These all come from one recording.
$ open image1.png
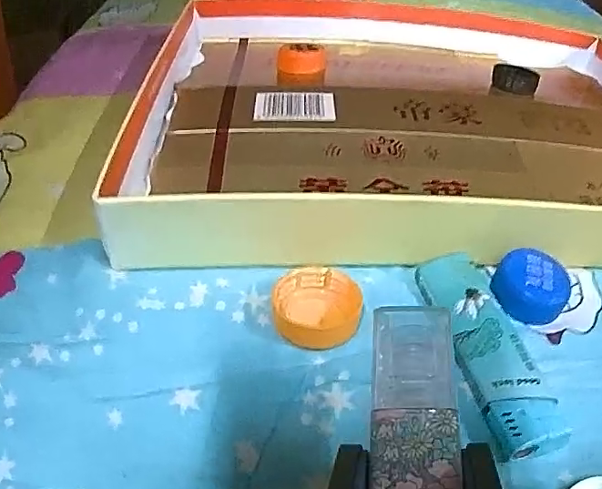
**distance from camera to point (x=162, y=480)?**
About 146 millimeters.

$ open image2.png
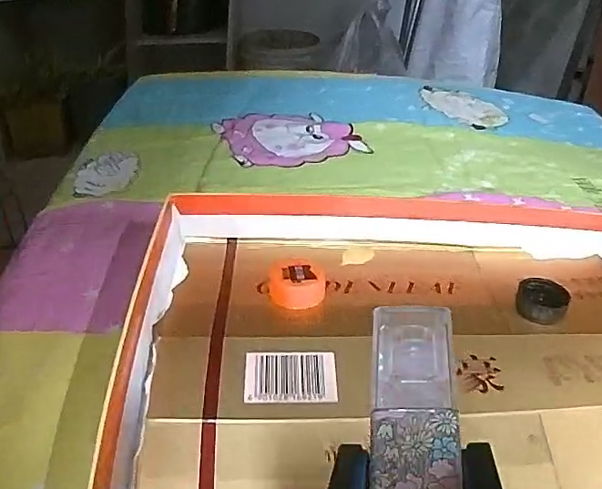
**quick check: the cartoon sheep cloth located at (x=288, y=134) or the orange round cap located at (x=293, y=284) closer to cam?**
The orange round cap.

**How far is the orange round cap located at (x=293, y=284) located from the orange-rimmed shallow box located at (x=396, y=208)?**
About 84 millimeters.

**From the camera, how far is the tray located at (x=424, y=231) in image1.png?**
About 200 millimeters.

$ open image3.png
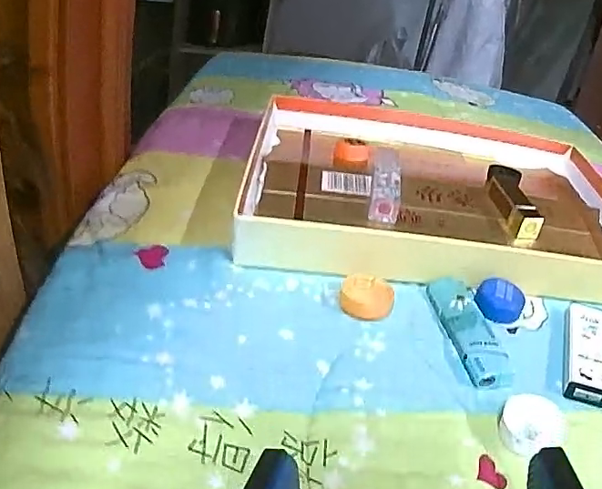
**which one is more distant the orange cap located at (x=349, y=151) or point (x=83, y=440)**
The orange cap located at (x=349, y=151).

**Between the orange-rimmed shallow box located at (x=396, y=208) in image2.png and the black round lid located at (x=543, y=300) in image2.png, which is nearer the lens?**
The black round lid.

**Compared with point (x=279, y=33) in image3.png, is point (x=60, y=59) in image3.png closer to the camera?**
Yes.

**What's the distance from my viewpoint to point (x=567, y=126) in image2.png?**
About 554 millimeters.

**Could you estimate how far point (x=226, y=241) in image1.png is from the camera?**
About 201 millimeters.

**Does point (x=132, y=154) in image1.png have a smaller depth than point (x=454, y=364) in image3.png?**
Yes.

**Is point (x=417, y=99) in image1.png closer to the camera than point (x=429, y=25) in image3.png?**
Yes.

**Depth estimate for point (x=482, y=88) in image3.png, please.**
About 792 millimeters.

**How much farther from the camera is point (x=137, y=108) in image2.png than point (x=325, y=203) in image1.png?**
331 millimeters.

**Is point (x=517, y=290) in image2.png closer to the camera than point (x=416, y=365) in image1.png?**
No.

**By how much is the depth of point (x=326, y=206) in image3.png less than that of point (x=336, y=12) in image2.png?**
1618 millimeters.

